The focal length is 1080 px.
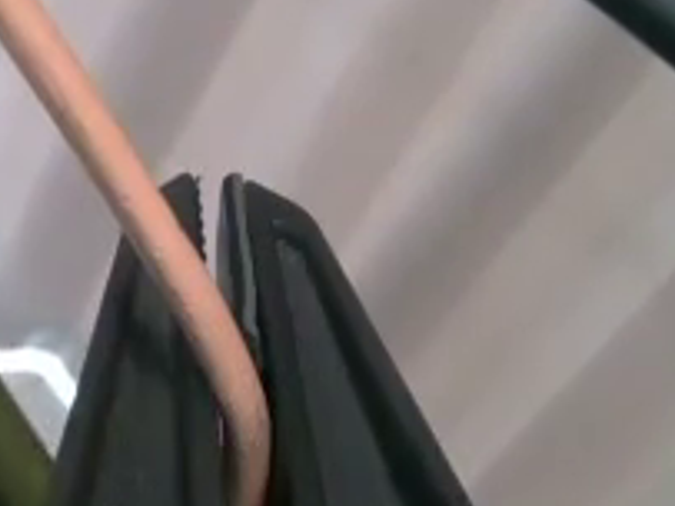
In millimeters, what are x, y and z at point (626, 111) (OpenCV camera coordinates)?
(258, -131, 1049)

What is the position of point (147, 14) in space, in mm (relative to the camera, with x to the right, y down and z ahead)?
(-225, -286, 1265)

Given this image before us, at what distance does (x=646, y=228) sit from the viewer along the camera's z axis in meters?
1.051

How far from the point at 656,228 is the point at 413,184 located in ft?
0.798

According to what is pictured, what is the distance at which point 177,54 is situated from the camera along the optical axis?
4.251 ft

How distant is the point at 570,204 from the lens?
1.097 metres

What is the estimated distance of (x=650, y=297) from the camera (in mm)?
1057

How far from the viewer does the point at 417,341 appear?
1.216m

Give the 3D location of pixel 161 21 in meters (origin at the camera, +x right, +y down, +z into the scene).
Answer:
(-0.209, -0.278, 1.268)

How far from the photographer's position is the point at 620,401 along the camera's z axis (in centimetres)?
110.2

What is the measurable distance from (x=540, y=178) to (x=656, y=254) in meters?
0.130

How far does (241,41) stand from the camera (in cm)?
128.8

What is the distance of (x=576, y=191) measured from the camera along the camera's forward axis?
3.586 ft

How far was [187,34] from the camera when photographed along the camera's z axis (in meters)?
1.281
